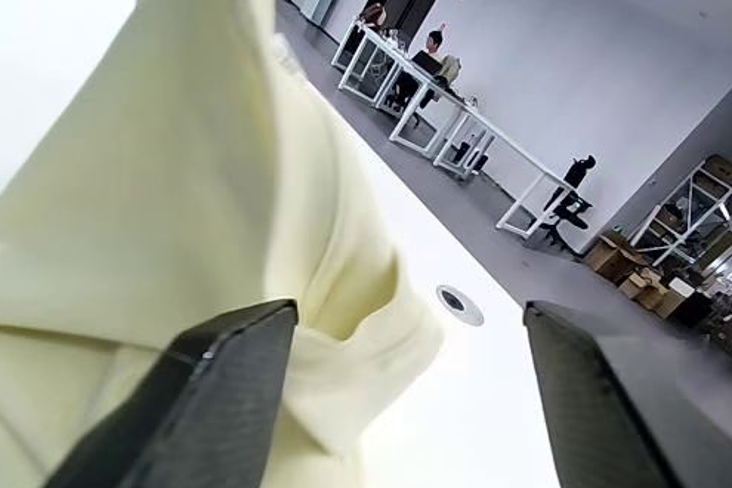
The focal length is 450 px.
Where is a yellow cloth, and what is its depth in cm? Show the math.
Position in the image: (68, 309)
Edge pixels: (22, 169), (433, 319)
Size in the image = sqrt((433 - 22)^2 + (319 - 169)^2) = 438 px
Actual size ≈ 13.7 cm
Depth = focal length * actual size / size in the image = 450 * 13.7 / 438 = 14.1 cm
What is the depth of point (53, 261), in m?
0.140
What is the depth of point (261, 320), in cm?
8.4
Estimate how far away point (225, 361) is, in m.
0.070
